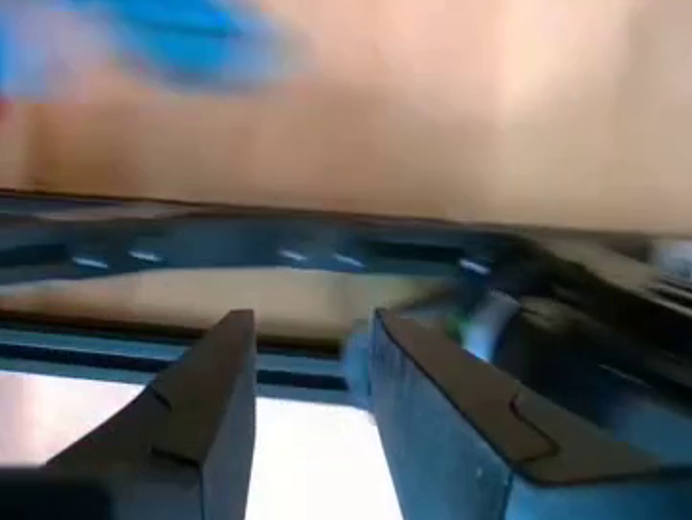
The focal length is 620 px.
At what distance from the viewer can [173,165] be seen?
248mm

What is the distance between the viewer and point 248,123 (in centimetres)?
24.4

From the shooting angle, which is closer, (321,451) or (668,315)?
(668,315)

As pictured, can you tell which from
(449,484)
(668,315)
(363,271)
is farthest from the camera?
(363,271)

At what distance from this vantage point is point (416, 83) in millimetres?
242

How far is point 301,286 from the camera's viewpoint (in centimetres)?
24.1

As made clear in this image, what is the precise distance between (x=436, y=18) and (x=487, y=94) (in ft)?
0.115

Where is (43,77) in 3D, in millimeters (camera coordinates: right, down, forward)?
(-125, -75, 238)

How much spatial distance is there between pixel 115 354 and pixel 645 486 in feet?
0.700

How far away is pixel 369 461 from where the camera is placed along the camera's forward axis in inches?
9.97

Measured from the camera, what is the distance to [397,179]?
250mm

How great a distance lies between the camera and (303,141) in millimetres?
246

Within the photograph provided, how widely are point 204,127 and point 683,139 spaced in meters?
0.182

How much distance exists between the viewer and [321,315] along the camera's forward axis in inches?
9.56

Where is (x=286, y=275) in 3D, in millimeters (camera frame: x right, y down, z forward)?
(-24, 6, 241)

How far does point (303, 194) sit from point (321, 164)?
0.56 inches

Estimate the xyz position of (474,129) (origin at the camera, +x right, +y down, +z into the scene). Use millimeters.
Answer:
(48, -50, 245)

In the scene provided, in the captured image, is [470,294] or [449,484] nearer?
[449,484]

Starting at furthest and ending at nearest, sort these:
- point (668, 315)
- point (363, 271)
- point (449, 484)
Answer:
1. point (363, 271)
2. point (668, 315)
3. point (449, 484)

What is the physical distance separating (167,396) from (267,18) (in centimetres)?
19.9

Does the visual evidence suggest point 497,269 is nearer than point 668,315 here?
No

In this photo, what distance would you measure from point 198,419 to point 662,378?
0.292 ft

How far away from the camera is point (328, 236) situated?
21.9cm
